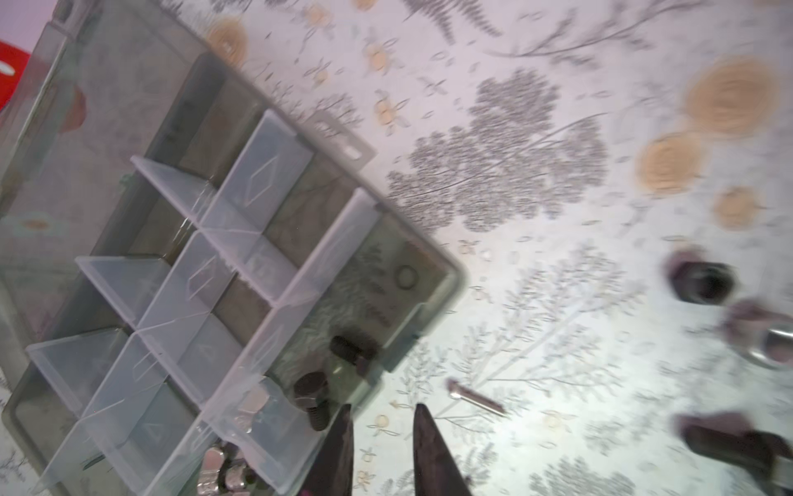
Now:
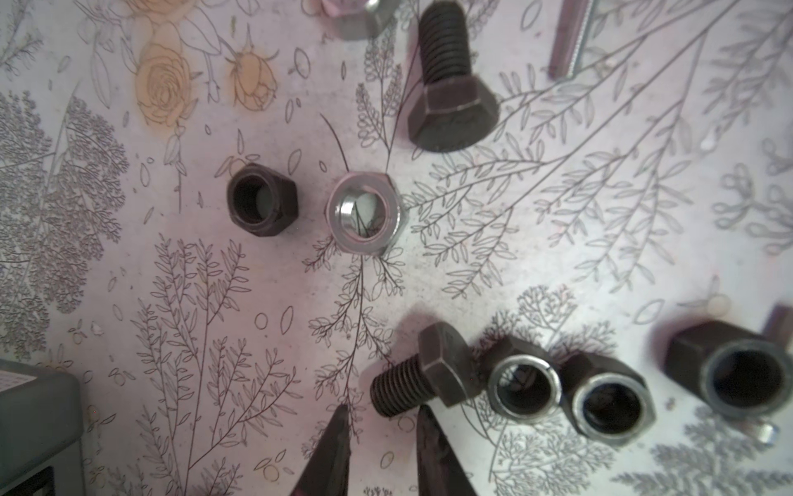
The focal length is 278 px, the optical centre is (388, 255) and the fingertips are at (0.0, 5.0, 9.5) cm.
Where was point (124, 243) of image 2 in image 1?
[556, 224]
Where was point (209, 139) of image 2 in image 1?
[675, 216]
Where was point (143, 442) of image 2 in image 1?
[462, 342]
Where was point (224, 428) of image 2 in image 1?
[538, 375]
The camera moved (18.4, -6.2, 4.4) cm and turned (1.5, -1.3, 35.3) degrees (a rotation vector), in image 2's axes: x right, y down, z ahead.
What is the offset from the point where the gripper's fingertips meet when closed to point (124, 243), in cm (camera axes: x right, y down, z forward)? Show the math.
Match in image 1: (556, 224)
Lens distortion: small
With the camera's turn undone = (556, 224) rotated by (-1.5, 1.3, -35.3) degrees = (516, 137)
Disparity in x = 516 - 124 = 392 px
Pixels from centre = 516 - 388 = 128 px
Depth = (focal length · move right - pixels from centre · move ahead) / disparity = (278 · 18.4 - 128 · 4.4) / 392 = (5115.2 - 563.2) / 392 = 4552 / 392 = 11.6 cm
Right of the camera = (x - centre x) · depth / focal length = (124 - 388) · 11.6 / 278 = -11.0 cm
Down from the camera = (y - centre y) · depth / focal length = (243 - 255) · 11.6 / 278 = -0.5 cm
Offset = (right, down, depth) - fingertips = (-11.0, -0.5, 11.6) - (0.0, 5.0, 9.5) = (-11.0, -5.5, 2.1) cm
Between the fingers? no
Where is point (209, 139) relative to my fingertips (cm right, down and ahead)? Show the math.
Match in image 1: (675, 216)
Lens distortion: small
With the camera's turn undone = (675, 216) rotated by (-1.5, 1.3, -35.3) degrees = (610, 60)
Disparity in x = 610 - 209 = 401 px
Pixels from centre = 610 - 388 = 222 px
Depth = (focal length · move right - pixels from centre · move ahead) / disparity = (278 · 18.4 - 222 · 4.4) / 401 = (5115.2 - 976.8) / 401 = 4138.4 / 401 = 10.3 cm
Right of the camera ≈ -6.6 cm
Down from the camera ≈ -4.0 cm
Offset = (right, down, depth) - fingertips = (-6.6, -4.0, 10.3) - (0.0, 5.0, 9.5) = (-6.6, -9.0, 0.8) cm
Between the fingers? no
